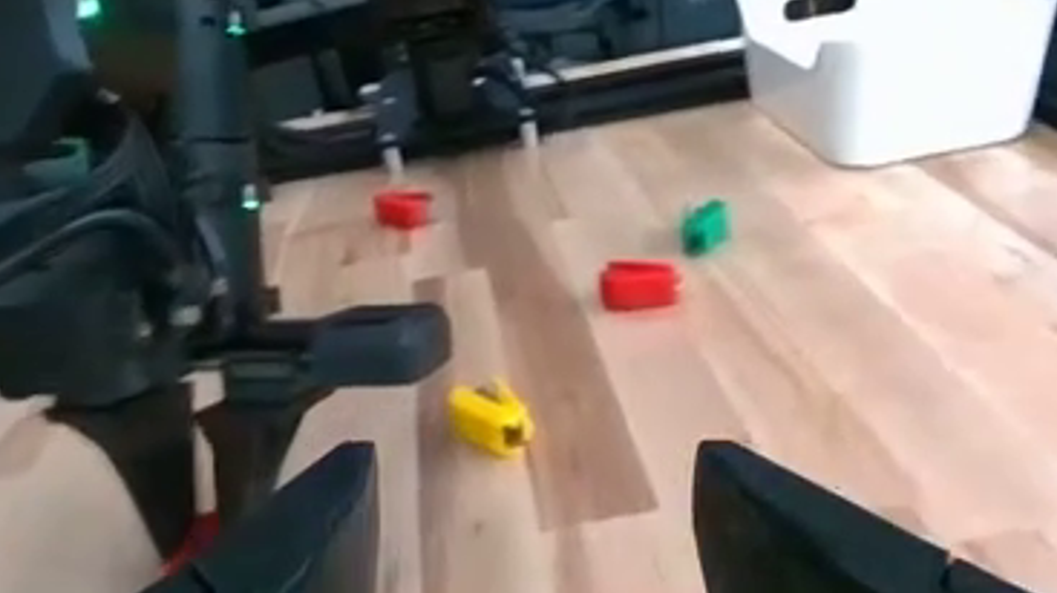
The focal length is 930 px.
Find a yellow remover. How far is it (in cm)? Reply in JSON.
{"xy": [491, 415], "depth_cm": 37.9}
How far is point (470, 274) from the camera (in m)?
0.535
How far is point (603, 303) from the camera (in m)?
0.475
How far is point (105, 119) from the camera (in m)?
0.269
